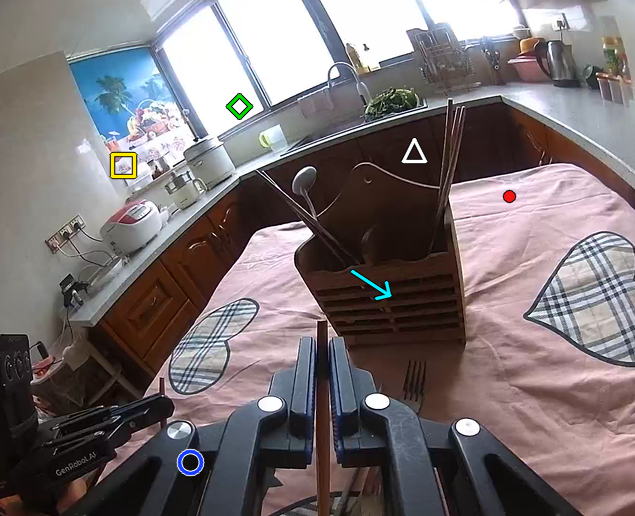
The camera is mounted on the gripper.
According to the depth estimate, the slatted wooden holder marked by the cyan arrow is 26.4 cm from the camera.
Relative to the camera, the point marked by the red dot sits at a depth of 43.5 cm.
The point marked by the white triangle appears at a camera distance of 122.9 cm.
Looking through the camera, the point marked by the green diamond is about 209.1 cm away.
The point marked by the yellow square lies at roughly 160.5 cm from the camera.
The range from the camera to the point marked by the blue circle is 5.2 cm.
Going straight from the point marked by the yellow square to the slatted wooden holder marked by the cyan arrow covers 202.3 cm.
